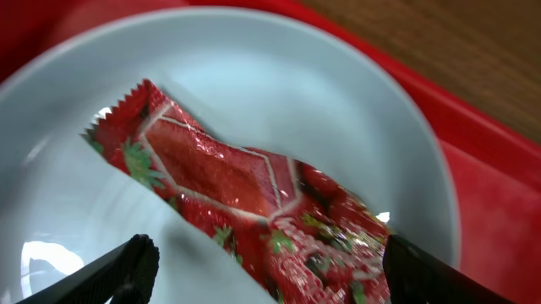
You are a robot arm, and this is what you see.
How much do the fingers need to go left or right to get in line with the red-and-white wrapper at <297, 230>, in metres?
right 0.012

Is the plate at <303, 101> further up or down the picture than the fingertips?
up

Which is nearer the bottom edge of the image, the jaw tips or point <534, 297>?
point <534, 297>

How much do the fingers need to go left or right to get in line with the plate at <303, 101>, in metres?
right 0.013

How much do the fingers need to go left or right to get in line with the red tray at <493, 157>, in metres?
right 0.109

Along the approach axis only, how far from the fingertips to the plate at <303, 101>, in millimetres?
35

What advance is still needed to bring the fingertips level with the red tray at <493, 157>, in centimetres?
4.7

